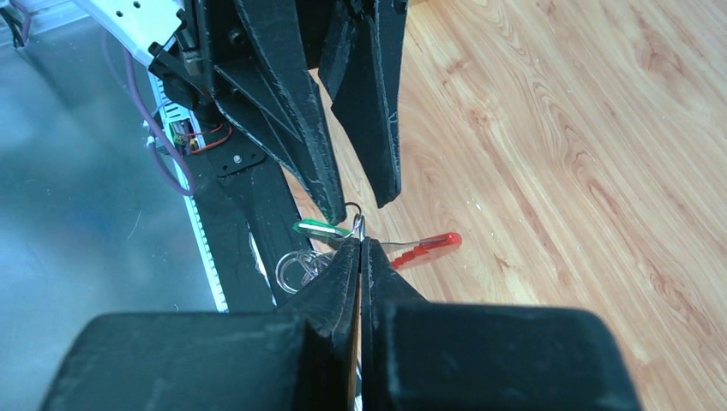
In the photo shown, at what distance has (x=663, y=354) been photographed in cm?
40.7

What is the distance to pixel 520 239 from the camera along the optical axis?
1.476 feet

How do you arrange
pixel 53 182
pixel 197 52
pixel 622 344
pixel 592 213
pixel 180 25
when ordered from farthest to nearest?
1. pixel 53 182
2. pixel 592 213
3. pixel 622 344
4. pixel 180 25
5. pixel 197 52

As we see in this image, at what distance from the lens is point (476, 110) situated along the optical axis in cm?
50.4

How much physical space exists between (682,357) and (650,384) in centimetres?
4.9

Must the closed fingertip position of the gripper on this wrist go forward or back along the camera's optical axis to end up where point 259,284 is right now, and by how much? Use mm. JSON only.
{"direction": "forward", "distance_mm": 292}

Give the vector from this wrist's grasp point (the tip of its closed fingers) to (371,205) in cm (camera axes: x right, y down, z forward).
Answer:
(2.1, -1.6, 32.1)

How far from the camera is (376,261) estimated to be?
114mm

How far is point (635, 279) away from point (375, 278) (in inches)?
18.43

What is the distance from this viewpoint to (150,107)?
523mm

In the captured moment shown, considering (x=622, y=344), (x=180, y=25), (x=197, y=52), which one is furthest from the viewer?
(x=622, y=344)

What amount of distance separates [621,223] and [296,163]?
0.46 metres

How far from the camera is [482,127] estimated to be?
49.6cm

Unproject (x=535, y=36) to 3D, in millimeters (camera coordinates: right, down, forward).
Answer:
(258, -246, 537)

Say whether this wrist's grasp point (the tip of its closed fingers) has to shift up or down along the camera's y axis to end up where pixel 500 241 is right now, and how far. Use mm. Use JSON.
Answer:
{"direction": "down", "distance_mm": 28}

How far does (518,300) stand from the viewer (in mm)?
429

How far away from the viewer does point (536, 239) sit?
0.45 m

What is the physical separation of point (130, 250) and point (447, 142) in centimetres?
43.0

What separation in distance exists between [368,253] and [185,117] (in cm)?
48.6

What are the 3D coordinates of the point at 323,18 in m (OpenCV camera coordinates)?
(-0.016, -0.080, 0.159)

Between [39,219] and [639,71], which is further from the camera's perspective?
[639,71]

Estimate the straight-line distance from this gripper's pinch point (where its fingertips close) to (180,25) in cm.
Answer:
33.7

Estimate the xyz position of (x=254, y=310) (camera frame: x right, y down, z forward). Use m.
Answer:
(-0.124, 0.126, 0.432)

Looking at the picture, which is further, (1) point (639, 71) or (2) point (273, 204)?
(1) point (639, 71)

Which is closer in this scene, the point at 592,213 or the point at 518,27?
the point at 592,213

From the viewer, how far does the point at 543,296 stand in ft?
1.41
